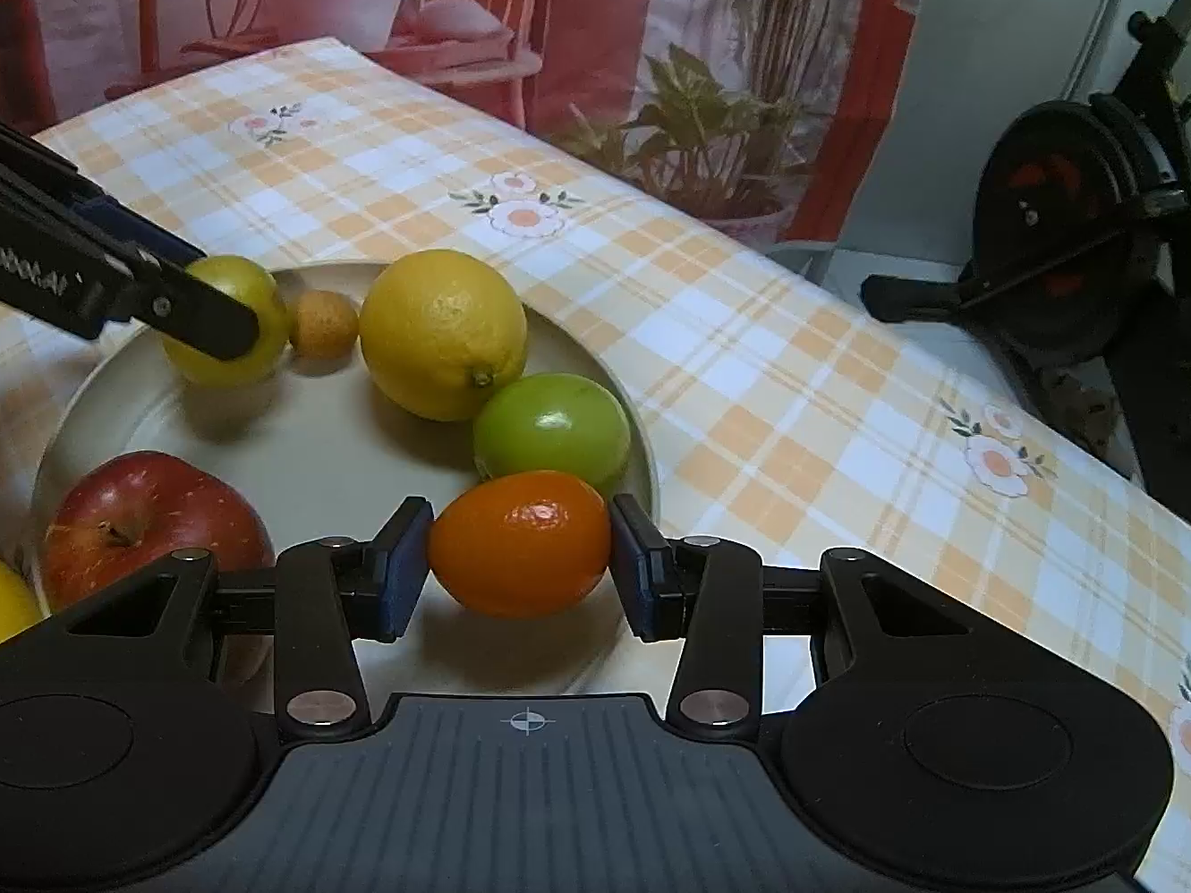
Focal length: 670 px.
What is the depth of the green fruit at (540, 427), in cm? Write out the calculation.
Real size ≈ 4.6 cm
Endpoints: (477, 417), (631, 443)
Apparent size = sqrt((631 - 477)^2 + (443 - 417)^2) = 156 px
Depth = focal length * real size / apparent size = 670 * 4.6 / 156 = 19.8 cm
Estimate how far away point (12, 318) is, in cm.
25.9
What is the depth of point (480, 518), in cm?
12.9
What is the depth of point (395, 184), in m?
0.363
